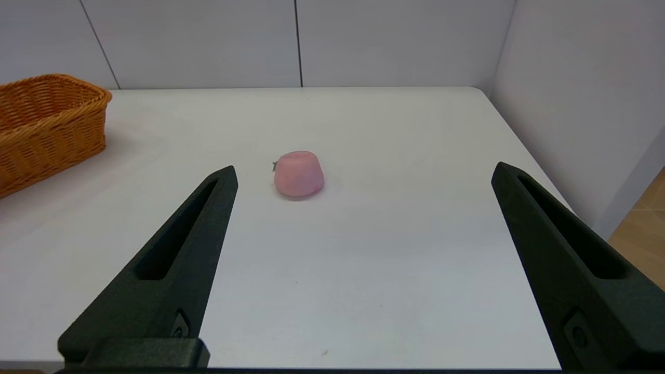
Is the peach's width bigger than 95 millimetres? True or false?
False
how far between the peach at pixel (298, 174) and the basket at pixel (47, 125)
Straight line: 375 millimetres.
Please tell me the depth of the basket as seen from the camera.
I'd say 461 millimetres.
